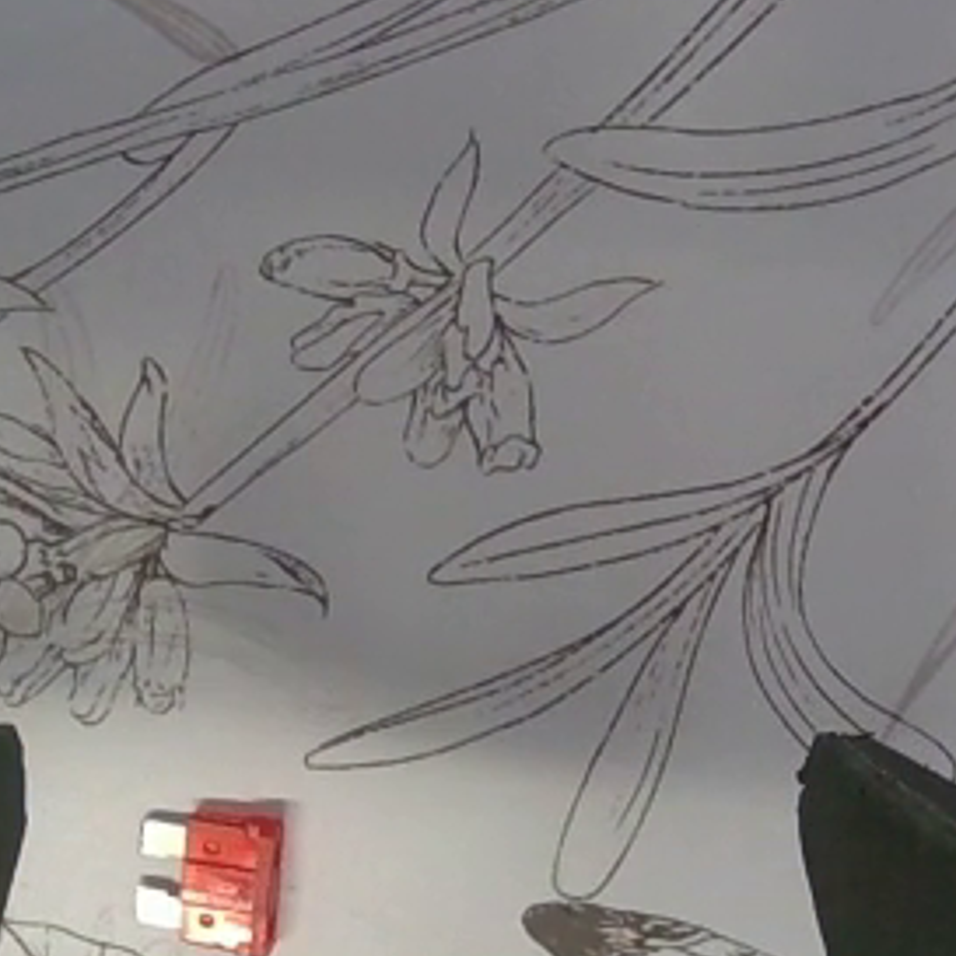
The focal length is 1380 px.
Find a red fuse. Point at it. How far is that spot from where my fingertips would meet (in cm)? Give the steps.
Where the fingertips would meet: pixel (378, 763), depth ≈ 14.9 cm
Red fuse: pixel (222, 905), depth ≈ 18.1 cm
Ahead = object depth - fingertip depth = 18.1 - 14.9 = 3.2 cm
Right of the fingertips ≈ -2.2 cm
Down from the fingertips ≈ 2.3 cm
Distance = sqrt(ahead^2 + right^2 + down^2) = sqrt(3.2^2 + (-2.2)^2 + 2.3^2) = 4.5 cm
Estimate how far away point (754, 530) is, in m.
0.17
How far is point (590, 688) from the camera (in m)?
0.17
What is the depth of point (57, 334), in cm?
17.1
